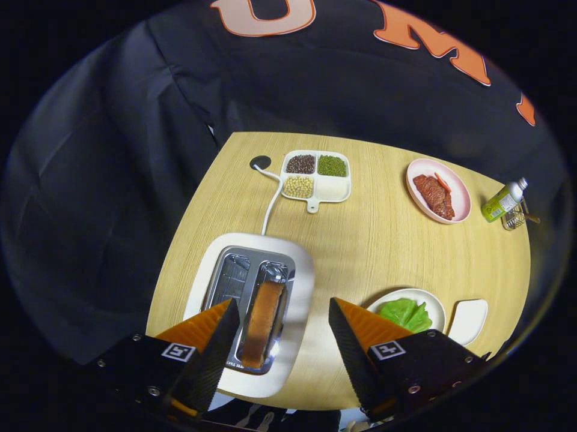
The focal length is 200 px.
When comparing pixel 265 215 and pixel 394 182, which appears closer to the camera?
pixel 265 215

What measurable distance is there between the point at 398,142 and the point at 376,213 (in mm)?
378

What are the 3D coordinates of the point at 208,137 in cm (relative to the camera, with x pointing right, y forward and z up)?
(-34.7, 75.5, 40.4)

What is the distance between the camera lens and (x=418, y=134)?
1.591 ft

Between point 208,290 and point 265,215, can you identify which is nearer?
point 208,290

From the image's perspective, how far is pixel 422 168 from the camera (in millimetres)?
436

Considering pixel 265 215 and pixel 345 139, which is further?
pixel 345 139

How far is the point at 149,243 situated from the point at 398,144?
1.038 metres

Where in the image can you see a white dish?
(467,321)

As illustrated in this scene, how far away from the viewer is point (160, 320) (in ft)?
0.957

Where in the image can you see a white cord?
(272, 201)

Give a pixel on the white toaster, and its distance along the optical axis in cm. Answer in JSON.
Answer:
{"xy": [298, 312], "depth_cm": 16.1}

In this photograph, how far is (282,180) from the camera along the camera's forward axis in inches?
15.86

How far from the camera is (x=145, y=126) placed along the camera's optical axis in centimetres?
49.9

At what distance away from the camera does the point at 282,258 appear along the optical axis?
7.62 inches

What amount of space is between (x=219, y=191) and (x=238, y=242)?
0.293 meters

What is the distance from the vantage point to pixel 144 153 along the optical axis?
1.859 feet

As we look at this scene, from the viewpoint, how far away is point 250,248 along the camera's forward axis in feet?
0.664

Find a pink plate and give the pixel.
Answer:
[456,186]

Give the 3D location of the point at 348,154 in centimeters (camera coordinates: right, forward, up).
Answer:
(16.1, 49.2, 19.2)

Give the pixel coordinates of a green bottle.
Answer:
(504, 200)

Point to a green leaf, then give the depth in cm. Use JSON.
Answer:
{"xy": [405, 314], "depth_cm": 25.5}

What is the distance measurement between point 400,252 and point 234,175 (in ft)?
1.426
